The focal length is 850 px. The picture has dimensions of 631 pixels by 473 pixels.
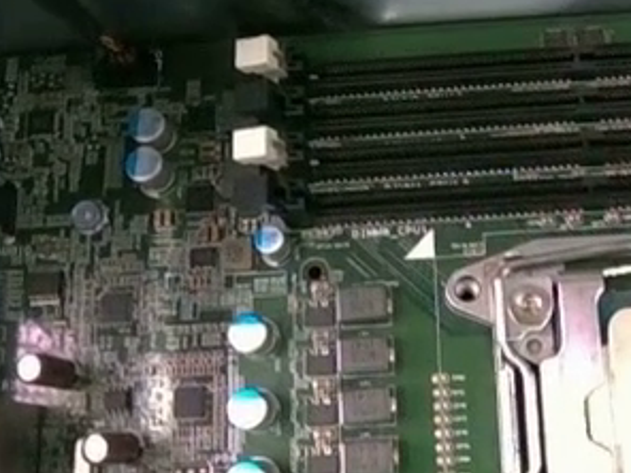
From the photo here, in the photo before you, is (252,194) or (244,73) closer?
(252,194)

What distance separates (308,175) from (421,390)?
0.051 m

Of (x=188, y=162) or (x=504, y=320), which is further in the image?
(x=188, y=162)

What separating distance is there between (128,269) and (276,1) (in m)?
0.066

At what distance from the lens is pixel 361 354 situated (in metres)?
0.169

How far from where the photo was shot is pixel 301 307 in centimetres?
18.1

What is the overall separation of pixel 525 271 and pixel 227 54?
8.5 cm

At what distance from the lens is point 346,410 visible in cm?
16.7

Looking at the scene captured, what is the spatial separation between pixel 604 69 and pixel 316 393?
3.68 inches

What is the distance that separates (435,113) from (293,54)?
0.108ft

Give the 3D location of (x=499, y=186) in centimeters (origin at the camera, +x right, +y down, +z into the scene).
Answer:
(4.0, -1.1, 17.8)

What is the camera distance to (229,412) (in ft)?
0.561

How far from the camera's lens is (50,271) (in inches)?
7.59

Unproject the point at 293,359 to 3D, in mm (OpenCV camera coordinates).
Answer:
(-4, 25, 178)

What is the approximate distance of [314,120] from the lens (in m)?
0.186

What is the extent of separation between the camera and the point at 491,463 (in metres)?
0.165

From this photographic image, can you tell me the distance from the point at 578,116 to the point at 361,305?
0.206ft

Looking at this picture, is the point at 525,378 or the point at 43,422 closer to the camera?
the point at 525,378

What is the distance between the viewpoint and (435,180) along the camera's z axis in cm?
18.2

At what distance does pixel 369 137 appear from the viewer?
187 millimetres

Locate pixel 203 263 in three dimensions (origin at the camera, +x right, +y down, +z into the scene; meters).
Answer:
(-0.023, 0.006, 0.187)
